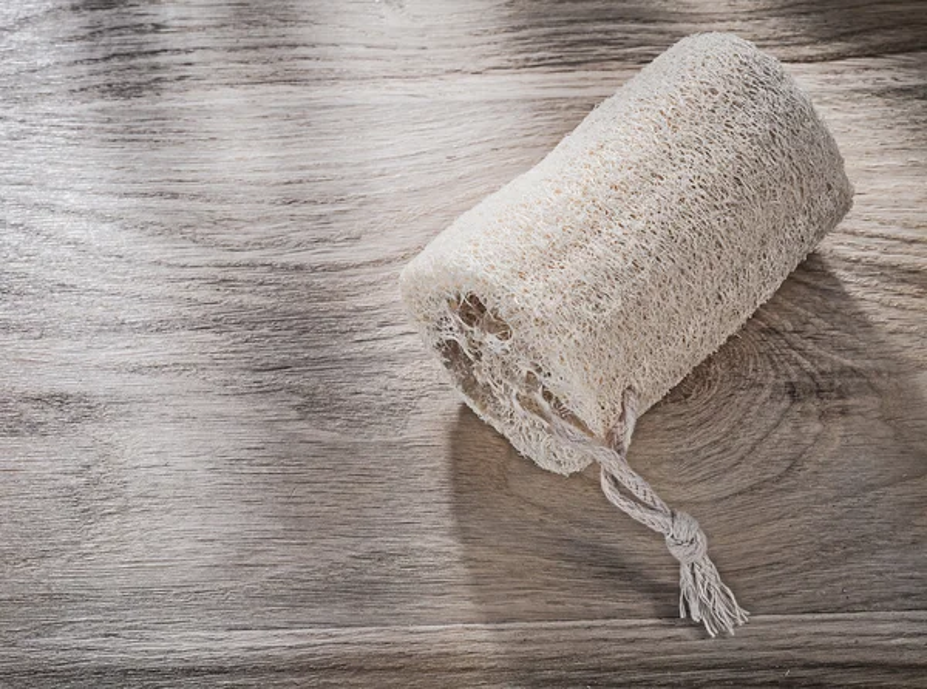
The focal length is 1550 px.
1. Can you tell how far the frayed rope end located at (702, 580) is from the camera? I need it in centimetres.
49.5
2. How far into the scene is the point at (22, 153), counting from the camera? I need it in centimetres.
58.1
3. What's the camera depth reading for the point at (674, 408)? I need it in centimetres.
52.6
